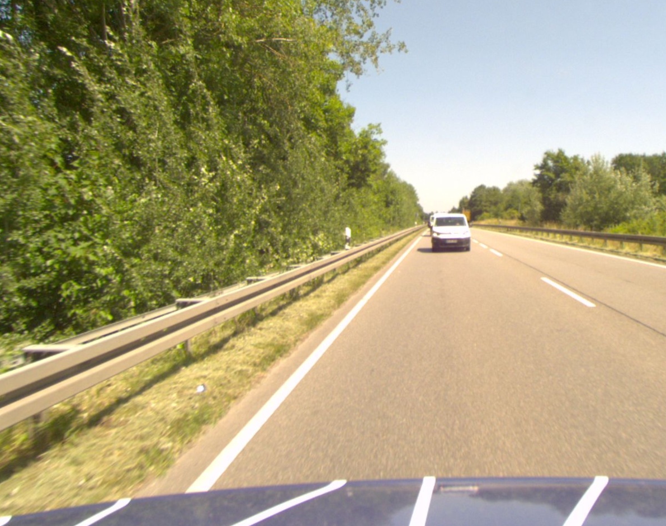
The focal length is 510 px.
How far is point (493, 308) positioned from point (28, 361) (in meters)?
6.78

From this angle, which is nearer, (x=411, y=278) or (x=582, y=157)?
(x=411, y=278)

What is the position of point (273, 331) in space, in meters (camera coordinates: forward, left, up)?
(7.64, 0.73, -0.96)

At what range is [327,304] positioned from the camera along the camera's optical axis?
9.92 m

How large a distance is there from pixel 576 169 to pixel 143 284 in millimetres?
49629

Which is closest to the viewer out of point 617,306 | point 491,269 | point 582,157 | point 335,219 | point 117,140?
point 617,306

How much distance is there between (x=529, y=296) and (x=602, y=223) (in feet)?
108

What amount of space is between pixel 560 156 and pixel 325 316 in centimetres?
4573

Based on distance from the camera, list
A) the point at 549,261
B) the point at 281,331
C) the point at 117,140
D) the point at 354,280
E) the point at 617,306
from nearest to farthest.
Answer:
the point at 281,331, the point at 617,306, the point at 117,140, the point at 354,280, the point at 549,261

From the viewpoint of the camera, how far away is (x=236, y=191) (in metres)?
9.75

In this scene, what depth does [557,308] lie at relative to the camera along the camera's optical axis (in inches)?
332

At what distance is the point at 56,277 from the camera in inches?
284

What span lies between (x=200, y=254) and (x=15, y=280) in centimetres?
385

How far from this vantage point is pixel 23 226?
693 cm

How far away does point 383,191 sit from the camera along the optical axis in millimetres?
60198

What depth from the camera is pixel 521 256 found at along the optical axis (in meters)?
19.6

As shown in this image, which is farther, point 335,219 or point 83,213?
point 335,219

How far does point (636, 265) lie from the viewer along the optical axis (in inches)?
564

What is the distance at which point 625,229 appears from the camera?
3129 centimetres

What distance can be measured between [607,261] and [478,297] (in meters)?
8.43

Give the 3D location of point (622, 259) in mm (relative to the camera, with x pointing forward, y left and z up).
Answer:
(16509, -10349, 64)

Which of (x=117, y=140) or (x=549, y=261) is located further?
(x=549, y=261)

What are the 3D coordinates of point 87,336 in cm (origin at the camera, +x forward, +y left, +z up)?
(741, 303, -92)
